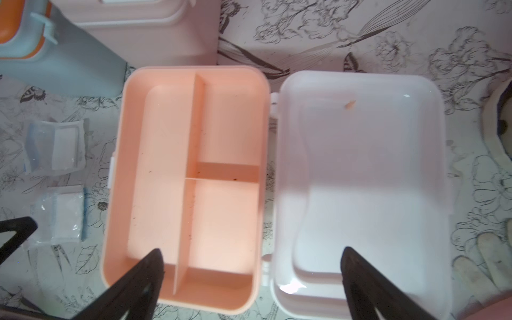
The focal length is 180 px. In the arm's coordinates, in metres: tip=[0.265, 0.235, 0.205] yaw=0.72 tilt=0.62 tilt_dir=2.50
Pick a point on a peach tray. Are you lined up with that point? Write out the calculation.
Peach tray: at (187, 191)
Spot straight below the gripper: (263, 226)
Offset right in the image ≈ -0.079 m
Offset up in the image ≈ 0.028 m
Image right, in the arm's axes = (cos(yaw), sin(yaw)) = (cos(0.72), sin(0.72)) = (0.752, 0.659)
Image up, in the arm's axes = (-sin(yaw), cos(yaw)) = (-0.659, 0.752)
Move = offset right × image right + offset up × image up = -0.079 × (0.752, 0.659) + 0.028 × (-0.659, 0.752) = (-0.078, -0.031) m
Target = tip + move = (0.265, 0.235) + (-0.078, -0.031) = (0.187, 0.204) m
Length of the move = √((-0.078)² + (-0.031)²) = 0.084 m
Lined up (within 0.02 m)? 0.084 ≥ 0.02, so no
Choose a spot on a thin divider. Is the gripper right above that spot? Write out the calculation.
Thin divider: at (198, 99)
Spot straight below the gripper: (263, 226)
Offset right in the image ≈ -0.071 m
Offset up in the image ≈ 0.121 m
Image right, in the arm's axes = (cos(yaw), sin(yaw)) = (cos(0.72), sin(0.72)) = (0.752, 0.659)
Image up, in the arm's axes = (-sin(yaw), cos(yaw)) = (-0.659, 0.752)
Move = offset right × image right + offset up × image up = -0.071 × (0.752, 0.659) + 0.121 × (-0.659, 0.752) = (-0.133, 0.044) m
Target = tip + move = (0.265, 0.235) + (-0.133, 0.044) = (0.132, 0.279) m
Length of the move = √((-0.133)² + 0.044²) = 0.140 m
Lined up (within 0.02 m)? 0.140 ≥ 0.02, so no
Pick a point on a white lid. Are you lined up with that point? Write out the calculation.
White lid: at (86, 12)
Spot straight below the gripper: (263, 226)
Offset right in the image ≈ -0.197 m
Offset up in the image ≈ 0.211 m
Image right, in the arm's axes = (cos(yaw), sin(yaw)) = (cos(0.72), sin(0.72)) = (0.752, 0.659)
Image up, in the arm's axes = (-sin(yaw), cos(yaw)) = (-0.659, 0.752)
Move = offset right × image right + offset up × image up = -0.197 × (0.752, 0.659) + 0.211 × (-0.659, 0.752) = (-0.287, 0.029) m
Target = tip + move = (0.265, 0.235) + (-0.287, 0.029) = (-0.022, 0.264) m
Length of the move = √((-0.287)² + 0.029²) = 0.288 m
Lined up (within 0.02 m)? 0.288 ≥ 0.02, so no
